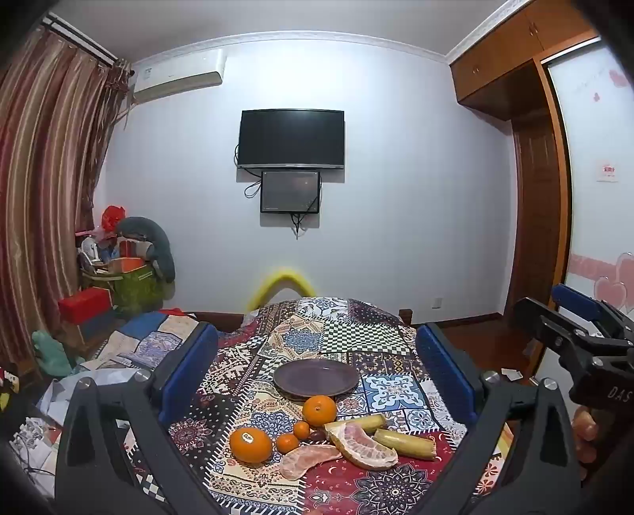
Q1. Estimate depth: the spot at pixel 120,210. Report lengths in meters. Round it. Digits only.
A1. 1.5

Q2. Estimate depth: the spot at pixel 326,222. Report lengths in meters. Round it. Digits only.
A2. 1.7

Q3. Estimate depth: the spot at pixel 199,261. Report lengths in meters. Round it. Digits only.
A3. 1.6

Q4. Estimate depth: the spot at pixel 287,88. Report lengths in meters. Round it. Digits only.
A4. 1.5

